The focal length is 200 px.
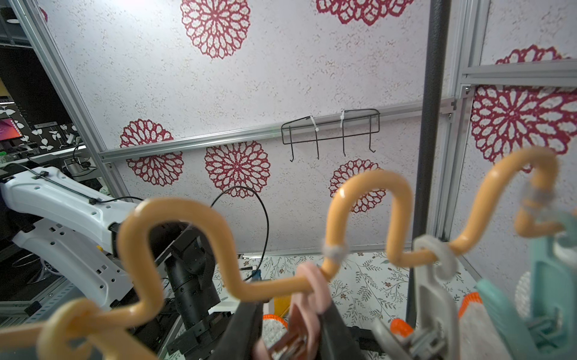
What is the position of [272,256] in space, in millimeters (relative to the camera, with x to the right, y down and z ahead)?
(-45, 245, 656)

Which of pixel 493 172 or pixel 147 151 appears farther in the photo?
pixel 147 151

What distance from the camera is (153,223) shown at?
64mm

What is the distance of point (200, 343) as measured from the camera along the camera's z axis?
0.27 meters

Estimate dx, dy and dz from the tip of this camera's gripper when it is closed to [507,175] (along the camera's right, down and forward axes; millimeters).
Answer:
(108, -51, 4)

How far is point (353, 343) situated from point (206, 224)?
0.179 ft

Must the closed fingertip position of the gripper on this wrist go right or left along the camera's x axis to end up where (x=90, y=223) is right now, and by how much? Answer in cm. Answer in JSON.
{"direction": "left", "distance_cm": 27.4}

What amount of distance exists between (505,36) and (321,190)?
48.8 centimetres

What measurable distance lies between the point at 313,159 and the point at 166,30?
494 millimetres

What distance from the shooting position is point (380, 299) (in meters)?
0.47

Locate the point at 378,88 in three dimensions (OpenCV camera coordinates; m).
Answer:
(0.231, -0.207, 0.507)

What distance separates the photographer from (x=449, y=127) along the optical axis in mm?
512

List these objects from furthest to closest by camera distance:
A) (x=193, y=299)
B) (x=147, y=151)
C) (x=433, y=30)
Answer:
(x=147, y=151) > (x=193, y=299) > (x=433, y=30)

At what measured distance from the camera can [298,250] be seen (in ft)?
2.30

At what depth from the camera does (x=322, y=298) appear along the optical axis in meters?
0.07

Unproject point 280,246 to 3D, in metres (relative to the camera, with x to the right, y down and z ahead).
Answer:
(-0.021, 0.239, 0.737)

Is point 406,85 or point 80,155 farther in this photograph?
point 80,155

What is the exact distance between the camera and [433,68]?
204 millimetres

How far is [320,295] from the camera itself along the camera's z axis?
0.228ft

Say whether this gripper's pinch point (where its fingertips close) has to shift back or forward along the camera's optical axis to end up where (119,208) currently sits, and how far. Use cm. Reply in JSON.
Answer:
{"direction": "forward", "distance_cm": 19.6}

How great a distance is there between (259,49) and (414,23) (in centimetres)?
36.1

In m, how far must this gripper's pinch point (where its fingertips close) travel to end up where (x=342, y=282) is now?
0.50

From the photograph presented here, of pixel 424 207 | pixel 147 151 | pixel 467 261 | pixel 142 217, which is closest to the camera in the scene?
pixel 142 217

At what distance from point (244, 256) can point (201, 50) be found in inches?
23.22

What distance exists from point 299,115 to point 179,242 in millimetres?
407

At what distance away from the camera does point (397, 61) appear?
1.581ft
